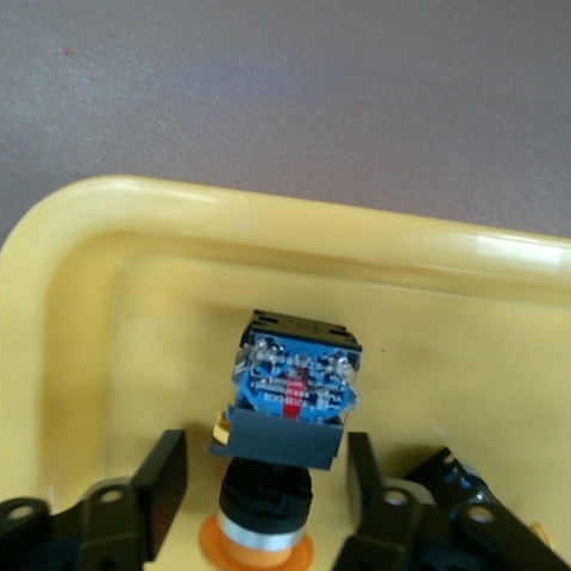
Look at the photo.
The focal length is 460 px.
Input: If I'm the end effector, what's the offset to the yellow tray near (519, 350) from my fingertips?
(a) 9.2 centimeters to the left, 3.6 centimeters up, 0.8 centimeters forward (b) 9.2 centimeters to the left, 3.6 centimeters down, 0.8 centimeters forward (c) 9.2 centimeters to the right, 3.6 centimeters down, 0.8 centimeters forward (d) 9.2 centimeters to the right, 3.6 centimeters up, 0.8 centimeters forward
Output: (d) 9.2 centimeters to the right, 3.6 centimeters up, 0.8 centimeters forward
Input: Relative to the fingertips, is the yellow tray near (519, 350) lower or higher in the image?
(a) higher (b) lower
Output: (a) higher
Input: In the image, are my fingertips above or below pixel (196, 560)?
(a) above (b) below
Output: (a) above
